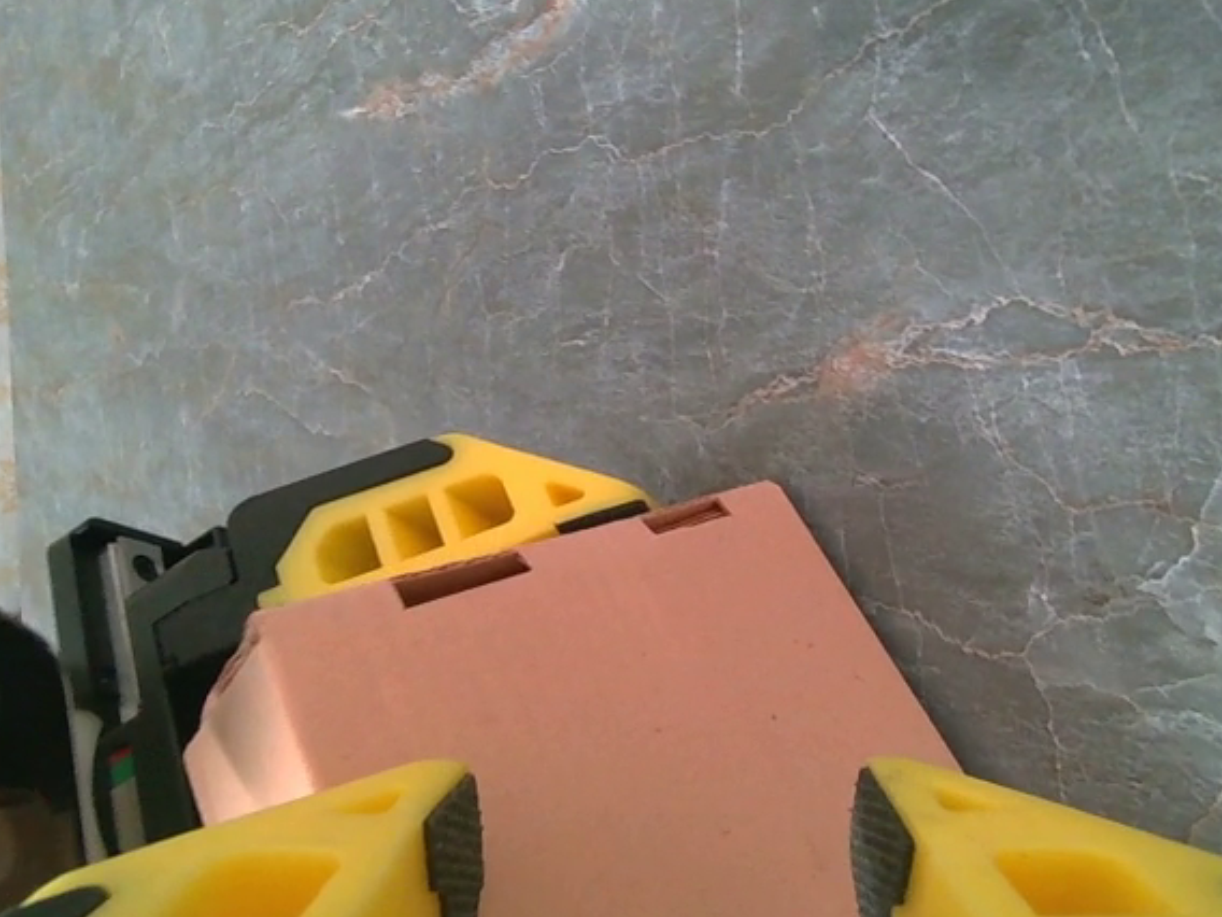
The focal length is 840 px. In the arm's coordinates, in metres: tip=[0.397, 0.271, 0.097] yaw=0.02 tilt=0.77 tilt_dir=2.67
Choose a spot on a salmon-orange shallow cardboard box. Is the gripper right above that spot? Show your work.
Salmon-orange shallow cardboard box: pixel (665, 692)
Going straight down, the gripper lands at: (945, 634)
Offset right in the picture ≈ -0.020 m
Offset up in the picture ≈ 0.000 m
Picture right, in the arm's axes = (cos(yaw), sin(yaw)) = (cos(0.02), sin(0.02)) = (1.000, 0.020)
Picture up, in the arm's axes = (-sin(yaw), cos(yaw)) = (-0.020, 1.000)
Move = offset right × picture right + offset up × picture up = -0.020 × (1.000, 0.020) + 0.000 × (-0.020, 1.000) = (-0.020, 0.000) m
Goal = tip + move = (0.397, 0.271) + (-0.020, 0.000) = (0.377, 0.271) m
Distance to move = √((-0.020)² + 0.000²) = 0.02000 m
Lined up (within 0.02 m)? 0.02000 ≥ 0.02, so no
